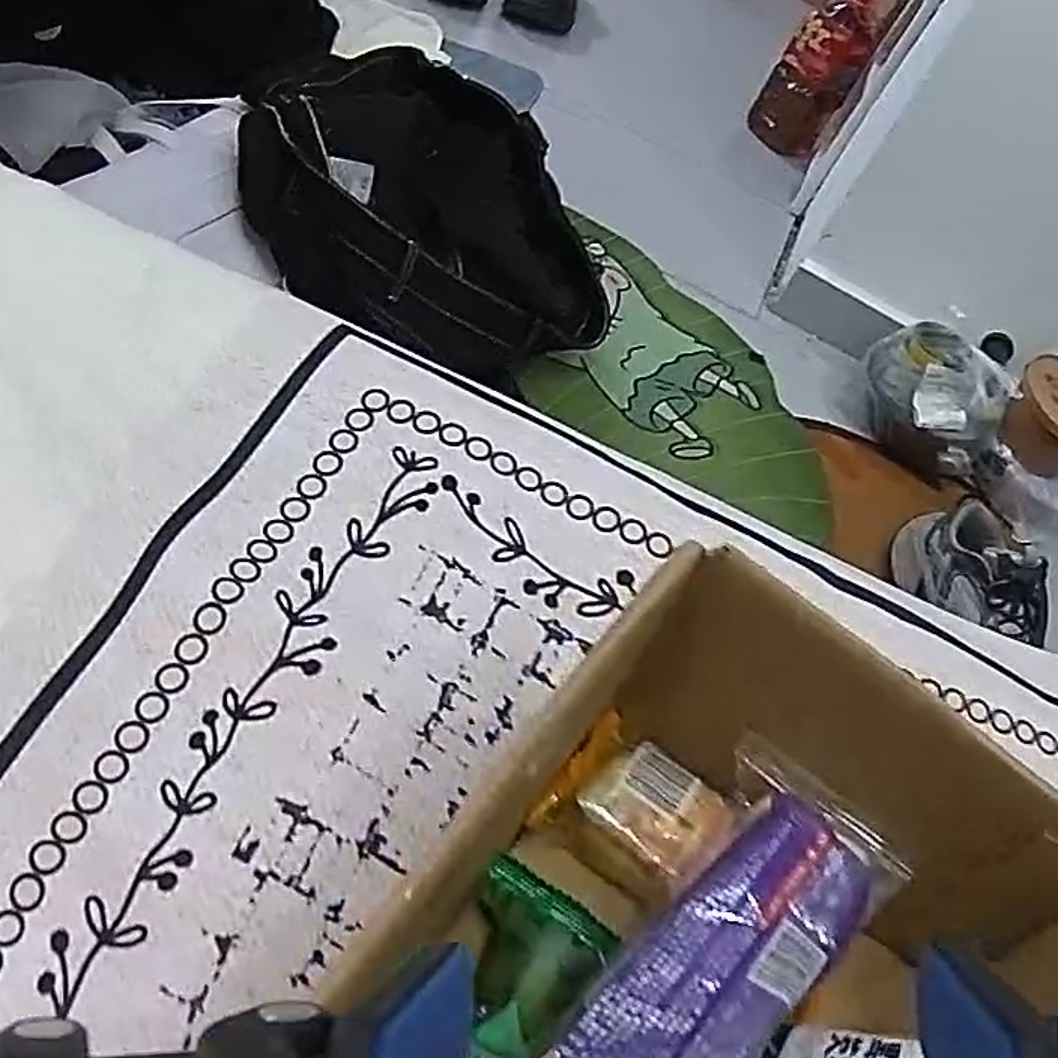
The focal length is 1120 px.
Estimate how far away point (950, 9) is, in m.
1.033
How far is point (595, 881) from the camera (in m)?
0.317
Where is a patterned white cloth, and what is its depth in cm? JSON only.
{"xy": [139, 655], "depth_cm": 29.8}
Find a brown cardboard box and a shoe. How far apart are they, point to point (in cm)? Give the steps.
Brown cardboard box: pixel (785, 655), depth ≈ 29.7 cm
Shoe: pixel (980, 565), depth ≈ 104.9 cm
Gap across the image ≈ 27.3 cm
Depth gap = 104.9 - 29.7 = 75.2 cm
Distance = sqrt(gap across the image^2 + depth gap^2) = sqrt(27.3^2 + 75.2^2) = 80.0 cm
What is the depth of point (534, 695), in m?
0.347
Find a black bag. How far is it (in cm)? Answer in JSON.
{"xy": [424, 212], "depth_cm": 88.1}
